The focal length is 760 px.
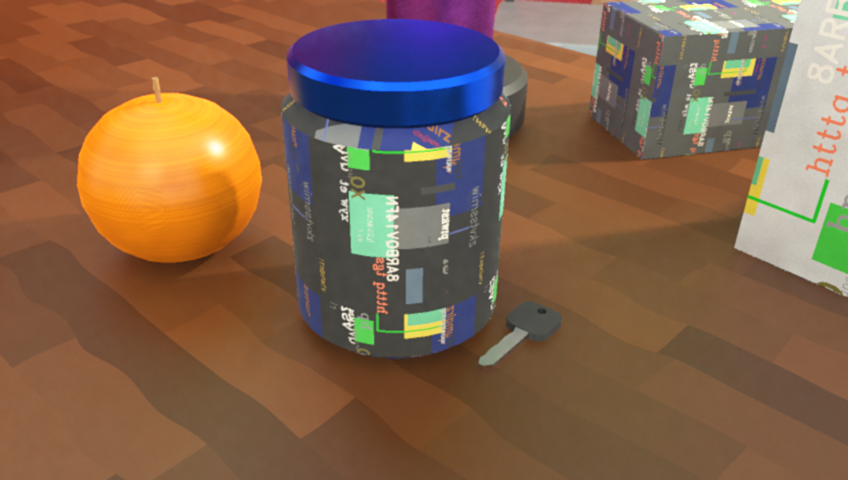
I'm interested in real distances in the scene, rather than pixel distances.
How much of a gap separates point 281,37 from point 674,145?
345 millimetres

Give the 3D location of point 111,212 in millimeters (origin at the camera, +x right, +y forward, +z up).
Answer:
(-124, 302, 11)

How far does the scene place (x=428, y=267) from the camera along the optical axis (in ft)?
0.849

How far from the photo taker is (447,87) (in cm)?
23.1

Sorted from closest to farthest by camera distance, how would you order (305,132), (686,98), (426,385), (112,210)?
1. (305,132)
2. (426,385)
3. (112,210)
4. (686,98)

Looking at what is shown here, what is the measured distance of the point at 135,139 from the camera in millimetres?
298

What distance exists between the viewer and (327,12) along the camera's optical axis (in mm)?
700

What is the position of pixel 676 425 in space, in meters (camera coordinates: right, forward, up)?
(0.086, 0.258, -0.063)

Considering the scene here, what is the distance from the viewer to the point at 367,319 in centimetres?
27.0

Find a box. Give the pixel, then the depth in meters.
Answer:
(689, 73), 0.415 meters

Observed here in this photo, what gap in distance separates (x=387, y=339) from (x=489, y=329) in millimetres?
48

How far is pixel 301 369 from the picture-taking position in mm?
280

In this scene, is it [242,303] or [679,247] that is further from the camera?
[679,247]

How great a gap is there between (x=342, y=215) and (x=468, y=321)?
0.066 metres

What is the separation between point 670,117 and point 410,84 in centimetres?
24.5

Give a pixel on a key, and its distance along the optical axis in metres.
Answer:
(523,328), 0.297 metres

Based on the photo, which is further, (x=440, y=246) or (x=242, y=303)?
(x=242, y=303)

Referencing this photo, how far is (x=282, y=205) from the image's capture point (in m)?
0.386

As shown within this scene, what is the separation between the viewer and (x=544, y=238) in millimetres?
362
